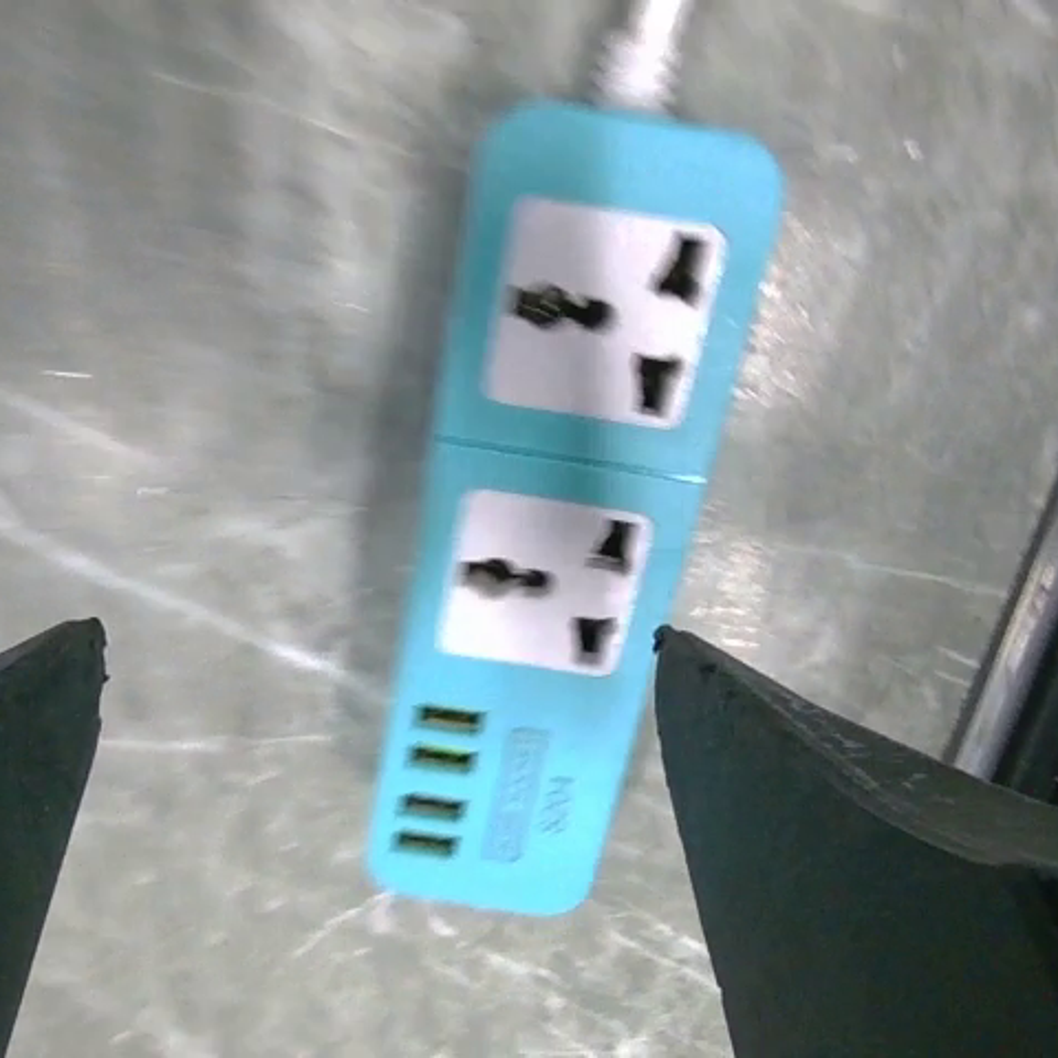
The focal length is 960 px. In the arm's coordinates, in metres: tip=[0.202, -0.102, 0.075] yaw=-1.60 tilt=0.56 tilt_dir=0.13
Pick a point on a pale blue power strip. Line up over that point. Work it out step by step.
Pale blue power strip: at (620, 225)
Where the gripper would land: (398, 574)
Offset right in the image ≈ 0.036 m
Offset up in the image ≈ 0.063 m
Image right, in the arm's axes = (cos(yaw), sin(yaw)) = (cos(-1.60), sin(-1.60)) = (-0.029, -1.000)
Image up, in the arm's axes = (-sin(yaw), cos(yaw)) = (1.000, -0.029)
Move = offset right × image right + offset up × image up = 0.036 × (-0.029, -1.000) + 0.063 × (1.000, -0.029) = (0.062, -0.038) m
Goal = tip + move = (0.202, -0.102) + (0.062, -0.038) = (0.264, -0.140) m
Distance to move = √(0.062² + (-0.038)²) = 0.073 m
Lined up to begin with (within 0.02 m)? 0.073 ≥ 0.02, so no
